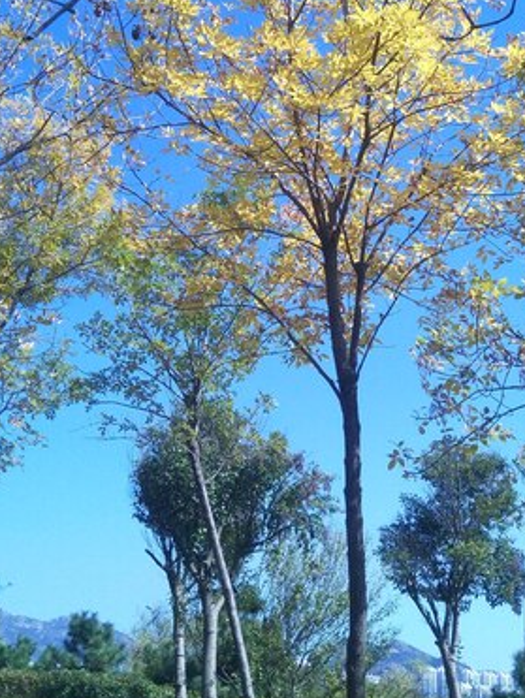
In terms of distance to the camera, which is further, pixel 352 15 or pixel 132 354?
pixel 132 354

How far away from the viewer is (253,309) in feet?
21.3

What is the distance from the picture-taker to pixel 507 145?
559 centimetres

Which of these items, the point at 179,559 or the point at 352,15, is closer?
the point at 352,15

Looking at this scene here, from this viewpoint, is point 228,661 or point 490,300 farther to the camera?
point 228,661

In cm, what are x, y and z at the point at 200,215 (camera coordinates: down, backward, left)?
(-83, -618, 39)

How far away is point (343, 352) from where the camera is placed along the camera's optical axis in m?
5.74

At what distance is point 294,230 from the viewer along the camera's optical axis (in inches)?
252

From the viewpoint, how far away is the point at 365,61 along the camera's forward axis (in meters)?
4.80

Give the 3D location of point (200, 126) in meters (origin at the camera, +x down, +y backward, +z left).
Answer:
(-1.26, -5.60, 0.35)

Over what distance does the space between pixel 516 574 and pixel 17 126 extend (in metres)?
13.0

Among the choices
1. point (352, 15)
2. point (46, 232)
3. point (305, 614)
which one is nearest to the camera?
point (352, 15)

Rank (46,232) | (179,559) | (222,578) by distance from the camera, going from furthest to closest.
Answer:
(179,559) → (222,578) → (46,232)

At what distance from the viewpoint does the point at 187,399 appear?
1085 centimetres

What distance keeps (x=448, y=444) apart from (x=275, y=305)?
4.68 ft

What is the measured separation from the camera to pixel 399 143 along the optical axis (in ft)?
18.7

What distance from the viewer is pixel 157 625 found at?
31826 mm

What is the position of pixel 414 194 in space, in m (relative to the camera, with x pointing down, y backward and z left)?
(-0.91, -5.81, -0.90)

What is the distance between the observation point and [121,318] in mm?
10436

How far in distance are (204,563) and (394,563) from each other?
3.71m

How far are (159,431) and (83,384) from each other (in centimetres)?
313

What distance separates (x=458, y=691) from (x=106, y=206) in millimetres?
11906

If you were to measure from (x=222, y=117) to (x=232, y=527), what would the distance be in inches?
561
